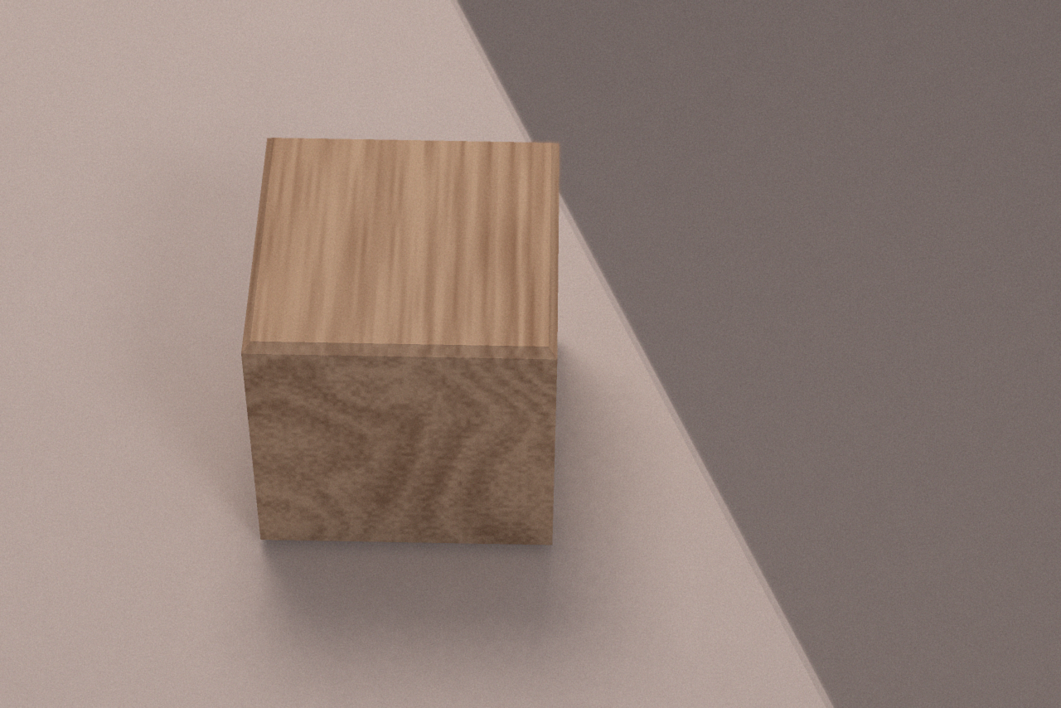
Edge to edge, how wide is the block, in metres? 0.048 m
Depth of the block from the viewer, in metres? 0.405 m
